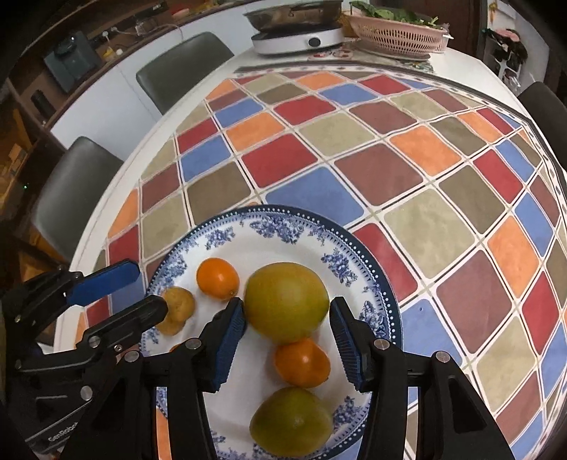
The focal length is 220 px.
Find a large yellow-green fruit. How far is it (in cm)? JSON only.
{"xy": [286, 297], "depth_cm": 10.4}
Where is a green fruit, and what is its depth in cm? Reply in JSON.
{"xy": [292, 424], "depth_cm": 8.3}
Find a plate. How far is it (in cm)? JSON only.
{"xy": [252, 237], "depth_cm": 18.0}
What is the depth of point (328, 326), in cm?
14.2
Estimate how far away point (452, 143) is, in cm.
18.8
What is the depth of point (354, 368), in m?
0.069
